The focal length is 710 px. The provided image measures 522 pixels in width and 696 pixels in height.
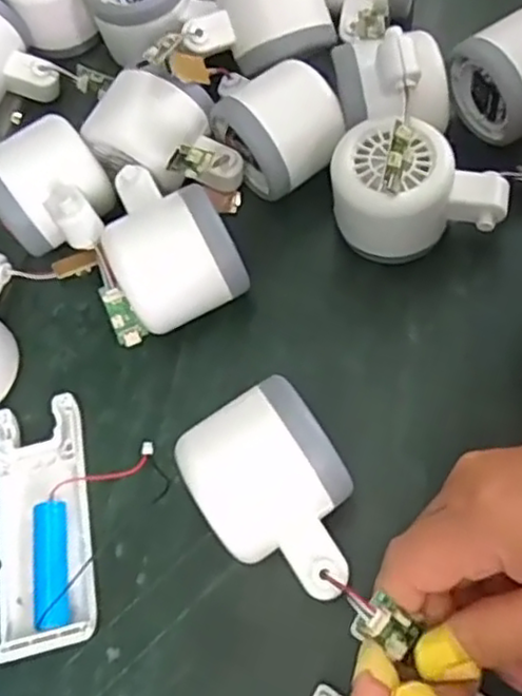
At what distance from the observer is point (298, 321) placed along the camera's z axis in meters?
0.355

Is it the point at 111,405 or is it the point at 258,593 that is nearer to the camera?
the point at 258,593

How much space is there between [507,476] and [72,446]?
0.196m

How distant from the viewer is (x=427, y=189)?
0.316 metres

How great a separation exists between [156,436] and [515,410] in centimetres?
16.9

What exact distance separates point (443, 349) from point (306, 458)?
10.1cm

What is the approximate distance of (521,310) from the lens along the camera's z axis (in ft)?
1.109

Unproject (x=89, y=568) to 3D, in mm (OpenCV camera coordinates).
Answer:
(-72, 92, 325)

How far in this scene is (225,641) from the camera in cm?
31.7

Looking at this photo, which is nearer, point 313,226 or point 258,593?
point 258,593

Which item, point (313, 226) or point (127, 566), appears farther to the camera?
point (313, 226)

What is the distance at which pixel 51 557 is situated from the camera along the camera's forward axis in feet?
1.053

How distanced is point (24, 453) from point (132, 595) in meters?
0.083

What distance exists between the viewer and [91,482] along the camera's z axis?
13.44 inches

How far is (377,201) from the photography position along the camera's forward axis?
0.317 m

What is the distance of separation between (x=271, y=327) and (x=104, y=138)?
0.417 feet

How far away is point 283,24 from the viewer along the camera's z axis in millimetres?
371

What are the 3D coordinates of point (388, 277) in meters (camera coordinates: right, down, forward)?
(0.066, -0.037, 0.357)

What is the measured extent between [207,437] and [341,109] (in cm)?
17.5

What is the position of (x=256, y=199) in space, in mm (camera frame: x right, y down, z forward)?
(-2, -82, 381)

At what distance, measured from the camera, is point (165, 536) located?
1.088ft
